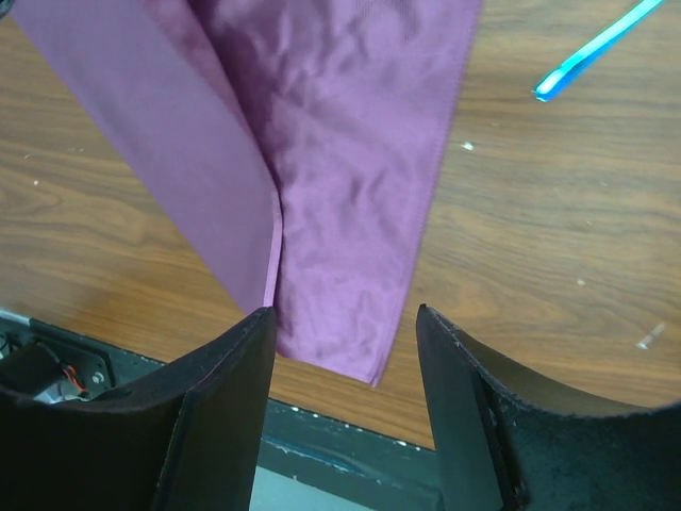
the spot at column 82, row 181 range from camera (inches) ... 15.9
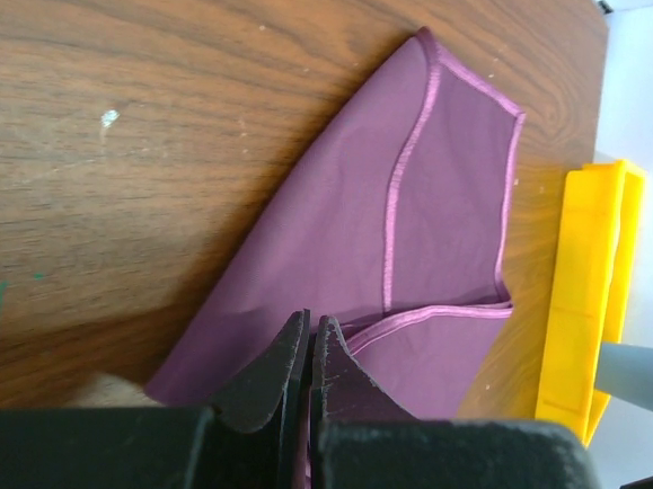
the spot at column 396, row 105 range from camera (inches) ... 8.6
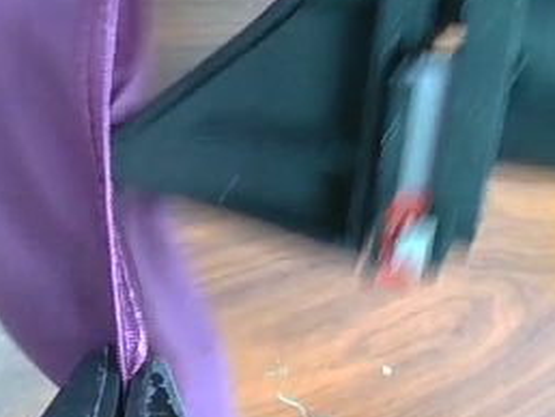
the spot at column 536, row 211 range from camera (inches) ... 17.8
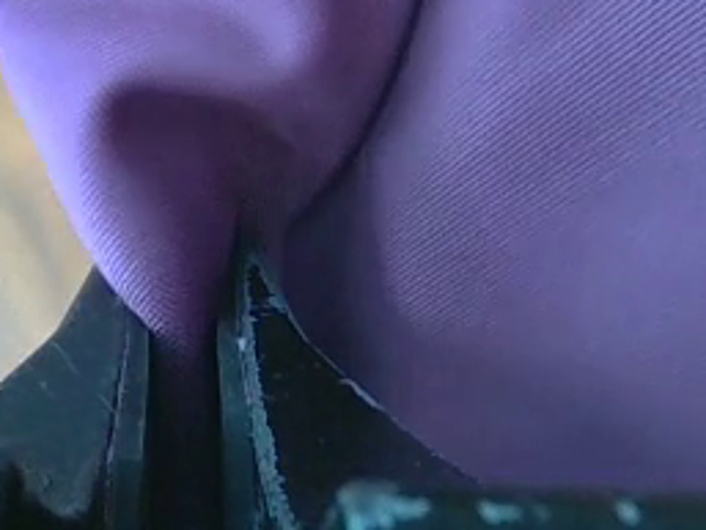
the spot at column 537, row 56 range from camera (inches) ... 4.2
